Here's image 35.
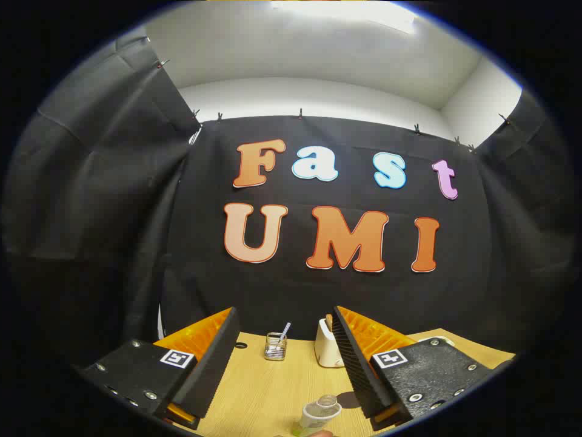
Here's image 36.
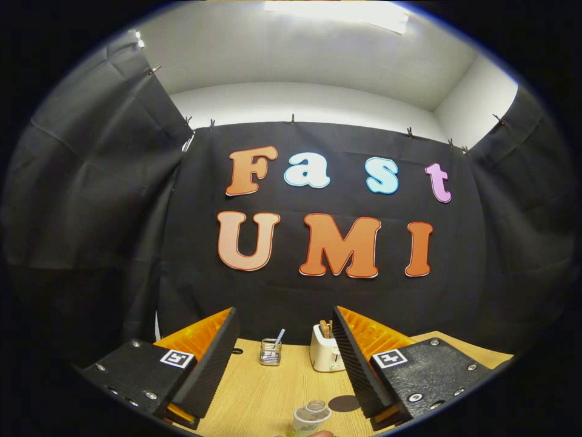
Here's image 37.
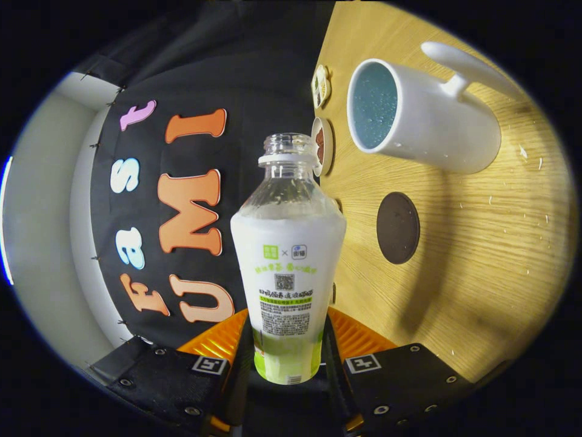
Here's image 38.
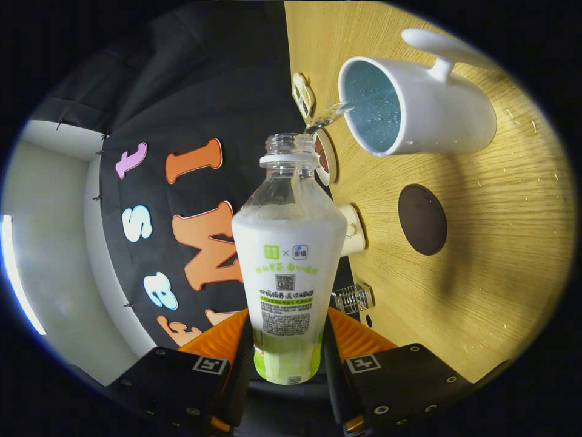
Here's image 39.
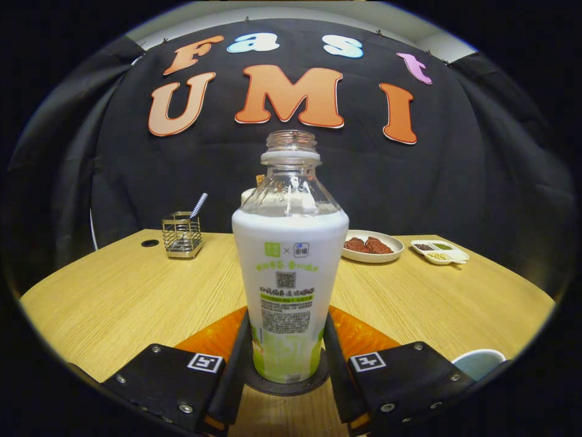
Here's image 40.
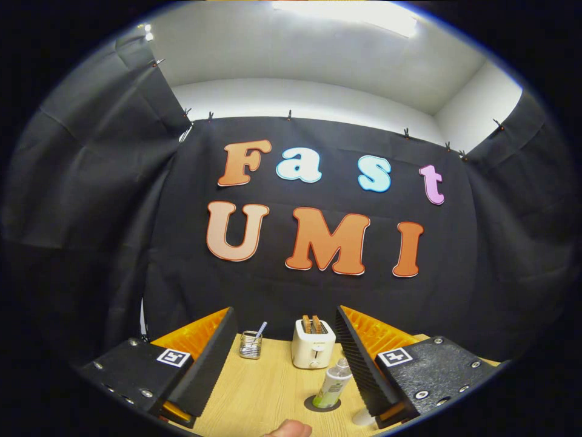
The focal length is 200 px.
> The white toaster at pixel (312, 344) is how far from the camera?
approx. 46.4 centimetres
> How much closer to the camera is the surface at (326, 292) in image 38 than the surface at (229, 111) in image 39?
42.6 centimetres
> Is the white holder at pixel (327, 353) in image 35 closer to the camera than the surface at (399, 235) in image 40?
yes
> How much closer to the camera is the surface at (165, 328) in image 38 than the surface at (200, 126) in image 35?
34.5 centimetres
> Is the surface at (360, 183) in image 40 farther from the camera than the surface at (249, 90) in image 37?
yes
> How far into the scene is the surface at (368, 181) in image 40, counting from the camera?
approx. 92.3 centimetres
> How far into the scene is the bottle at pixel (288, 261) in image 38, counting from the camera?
approx. 8.3 centimetres
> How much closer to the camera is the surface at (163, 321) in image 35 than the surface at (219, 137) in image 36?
38.6 centimetres
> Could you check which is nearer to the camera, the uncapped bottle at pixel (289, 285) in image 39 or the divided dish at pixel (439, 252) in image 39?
the uncapped bottle
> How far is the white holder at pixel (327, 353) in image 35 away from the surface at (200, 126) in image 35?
approx. 154.4 centimetres
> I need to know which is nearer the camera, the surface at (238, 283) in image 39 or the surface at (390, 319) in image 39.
the surface at (390, 319) in image 39
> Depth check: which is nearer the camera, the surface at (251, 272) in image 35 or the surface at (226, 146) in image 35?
the surface at (251, 272) in image 35
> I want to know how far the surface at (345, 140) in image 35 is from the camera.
approx. 100.0 centimetres
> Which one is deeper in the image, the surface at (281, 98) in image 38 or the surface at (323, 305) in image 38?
the surface at (281, 98) in image 38
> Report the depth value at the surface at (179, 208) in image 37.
approx. 69.3 centimetres
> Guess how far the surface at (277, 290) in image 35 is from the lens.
approx. 78.0 centimetres
